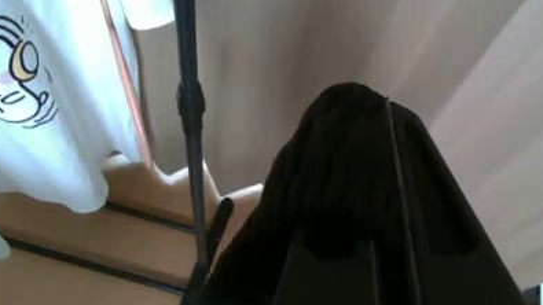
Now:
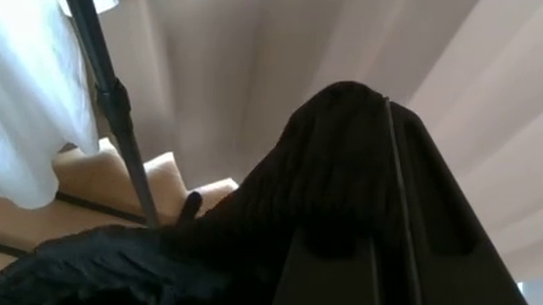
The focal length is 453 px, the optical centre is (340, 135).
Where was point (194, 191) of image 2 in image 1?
[226, 197]
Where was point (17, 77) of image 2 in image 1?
[80, 87]
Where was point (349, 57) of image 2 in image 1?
[392, 64]
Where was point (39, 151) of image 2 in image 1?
[93, 158]
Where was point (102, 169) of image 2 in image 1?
[138, 178]
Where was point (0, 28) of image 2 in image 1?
[73, 41]
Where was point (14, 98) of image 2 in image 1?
[77, 106]
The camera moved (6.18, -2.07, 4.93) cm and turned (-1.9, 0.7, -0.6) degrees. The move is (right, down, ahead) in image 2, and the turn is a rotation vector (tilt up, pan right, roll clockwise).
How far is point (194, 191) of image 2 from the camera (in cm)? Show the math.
In image 1: (226, 197)
Lens distortion: small
Without the rotation = (226, 197) rotated by (1.9, -0.7, 0.6) degrees = (220, 181)
Disparity in x = 220 − 194 = 26 px
Pixels from centre = 220 − 340 = -120 px
Depth = (focal length × move right − pixels from centre × move ahead) ÷ disparity = (453 × 6.18 − (-120) × 4.93) ÷ 26 = (2799.54 − (-591.6)) ÷ 26 = 3391.14 ÷ 26 = 130.4 cm
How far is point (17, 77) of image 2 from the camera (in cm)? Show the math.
In image 1: (80, 87)
Lens distortion: too large to triangulate
Depth ≈ 72.5 cm
